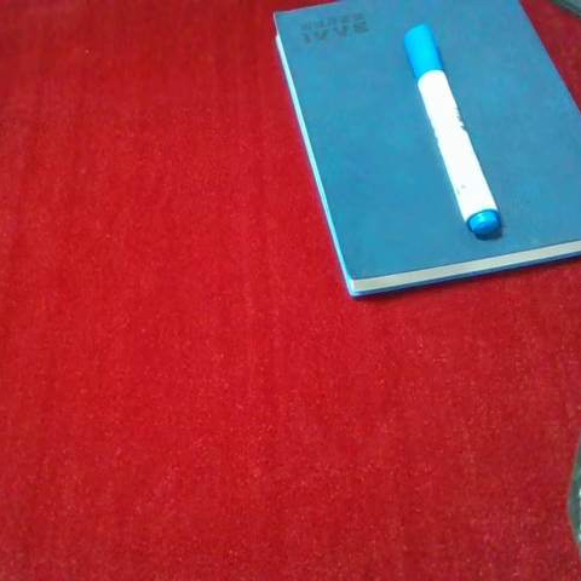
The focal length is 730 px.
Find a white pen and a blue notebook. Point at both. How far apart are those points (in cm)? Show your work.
White pen: pixel (450, 128), depth ≈ 39.9 cm
Blue notebook: pixel (533, 147), depth ≈ 40.8 cm
Gap across the image ≈ 4.8 cm
Depth gap = 40.8 - 39.9 = 0.9 cm
Straight-line distance = √(gap across the image² + depth gap²) = √(4.8² + 0.9²) = 4.9 cm
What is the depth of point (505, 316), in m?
0.376
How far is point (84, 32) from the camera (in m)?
0.498
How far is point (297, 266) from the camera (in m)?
0.398
